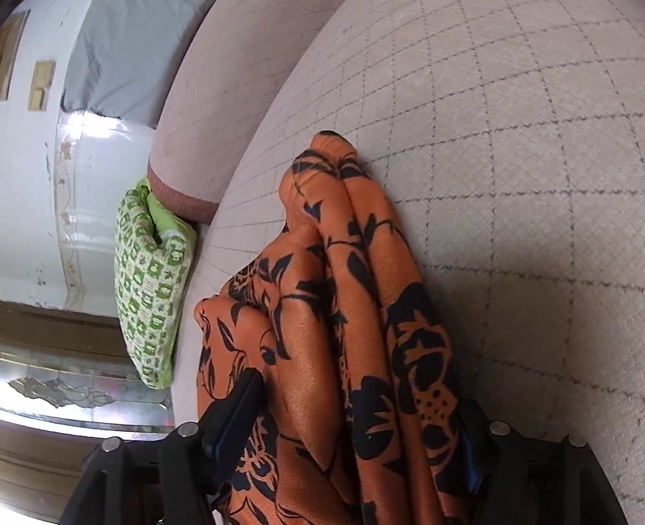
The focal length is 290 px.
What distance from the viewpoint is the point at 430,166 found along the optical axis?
0.14m

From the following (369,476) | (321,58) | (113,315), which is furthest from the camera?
(113,315)

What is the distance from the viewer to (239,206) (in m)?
0.42

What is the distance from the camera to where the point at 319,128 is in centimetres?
25.9

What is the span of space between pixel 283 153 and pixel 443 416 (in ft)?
1.03

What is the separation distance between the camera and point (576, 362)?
0.06 metres

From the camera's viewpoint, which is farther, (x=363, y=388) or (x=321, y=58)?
(x=321, y=58)

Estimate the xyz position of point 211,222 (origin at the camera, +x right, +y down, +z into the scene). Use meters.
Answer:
(-0.251, -0.095, 0.619)

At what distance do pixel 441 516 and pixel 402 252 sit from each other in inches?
3.79

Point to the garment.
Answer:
[348, 338]

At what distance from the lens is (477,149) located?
0.12m

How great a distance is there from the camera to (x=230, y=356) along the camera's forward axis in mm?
190

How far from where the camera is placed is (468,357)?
0.10m

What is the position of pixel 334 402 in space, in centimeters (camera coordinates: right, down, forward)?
(0.4, 5.0, 9.4)

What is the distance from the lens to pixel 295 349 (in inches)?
4.07

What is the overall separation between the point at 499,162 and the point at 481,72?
0.210ft

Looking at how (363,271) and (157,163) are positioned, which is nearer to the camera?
(363,271)

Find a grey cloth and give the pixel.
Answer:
[124,43]
